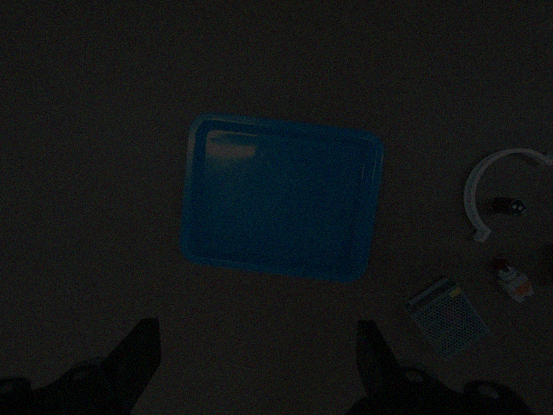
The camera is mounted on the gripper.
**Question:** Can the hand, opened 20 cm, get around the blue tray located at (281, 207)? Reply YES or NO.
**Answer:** NO

